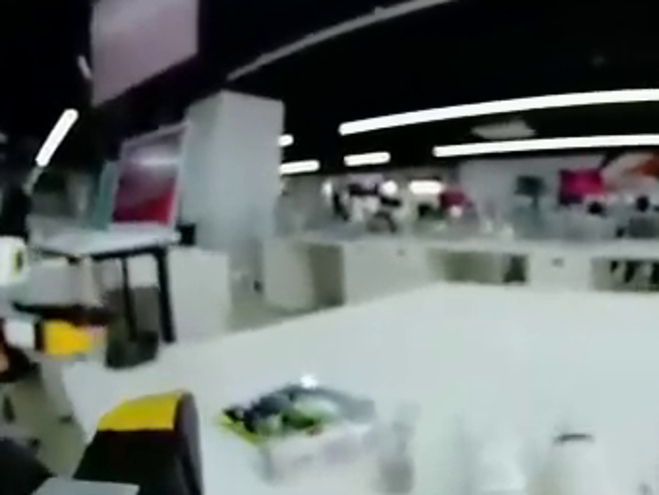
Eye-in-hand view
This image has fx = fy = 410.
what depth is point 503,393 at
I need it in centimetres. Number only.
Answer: 46.5
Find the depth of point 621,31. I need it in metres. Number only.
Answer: 2.499
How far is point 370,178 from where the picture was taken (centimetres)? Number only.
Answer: 530.5
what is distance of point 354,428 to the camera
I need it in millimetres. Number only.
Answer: 385
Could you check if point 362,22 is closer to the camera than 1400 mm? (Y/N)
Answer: N
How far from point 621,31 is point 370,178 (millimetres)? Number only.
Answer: 3516
